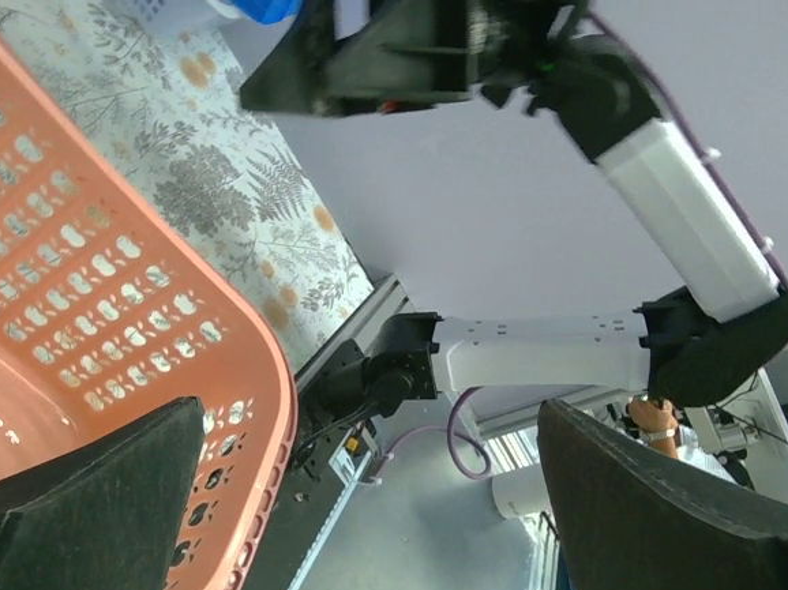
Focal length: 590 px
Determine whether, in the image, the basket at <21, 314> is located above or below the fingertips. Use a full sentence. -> The basket at <21, 314> appears above the fingertips in the image.
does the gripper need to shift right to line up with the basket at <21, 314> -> No.
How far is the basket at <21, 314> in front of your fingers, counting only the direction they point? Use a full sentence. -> Only counting the approach direction, the basket at <21, 314> is forward of the fingertip plane by 158 mm.
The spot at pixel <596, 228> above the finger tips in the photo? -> Yes.
